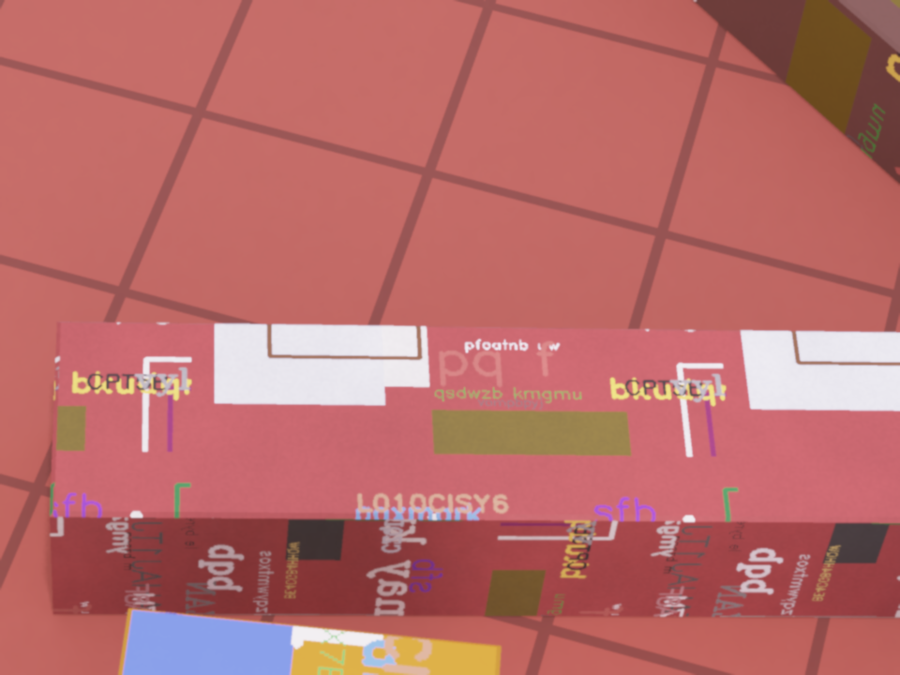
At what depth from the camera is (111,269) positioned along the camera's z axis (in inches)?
25.65

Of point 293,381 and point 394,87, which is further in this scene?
point 394,87

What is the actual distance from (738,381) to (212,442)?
10.4 cm

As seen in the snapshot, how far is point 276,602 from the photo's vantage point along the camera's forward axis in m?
0.60

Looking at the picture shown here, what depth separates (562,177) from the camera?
0.68 meters

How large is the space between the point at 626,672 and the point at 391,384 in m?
0.07

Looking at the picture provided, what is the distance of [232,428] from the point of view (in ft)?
1.92

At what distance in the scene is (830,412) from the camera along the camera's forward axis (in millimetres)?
600

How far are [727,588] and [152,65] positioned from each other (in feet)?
0.60

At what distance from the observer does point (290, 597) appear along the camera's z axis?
1.962 ft

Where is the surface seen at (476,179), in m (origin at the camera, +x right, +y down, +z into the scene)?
(0.006, -0.034, 0.675)

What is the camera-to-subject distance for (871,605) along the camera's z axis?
61.0 centimetres

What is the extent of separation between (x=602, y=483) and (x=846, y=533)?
1.88 inches

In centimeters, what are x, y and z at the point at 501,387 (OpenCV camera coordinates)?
(1.0, 1.0, 59.7)

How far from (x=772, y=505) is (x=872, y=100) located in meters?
0.13

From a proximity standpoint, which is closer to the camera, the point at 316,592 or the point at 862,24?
the point at 316,592

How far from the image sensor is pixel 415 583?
596 mm

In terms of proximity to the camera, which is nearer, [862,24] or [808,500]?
[808,500]

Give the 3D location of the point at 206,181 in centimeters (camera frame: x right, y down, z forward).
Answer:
(-5.3, -3.4, 66.8)

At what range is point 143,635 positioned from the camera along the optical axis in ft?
1.68

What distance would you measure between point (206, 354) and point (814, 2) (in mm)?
168
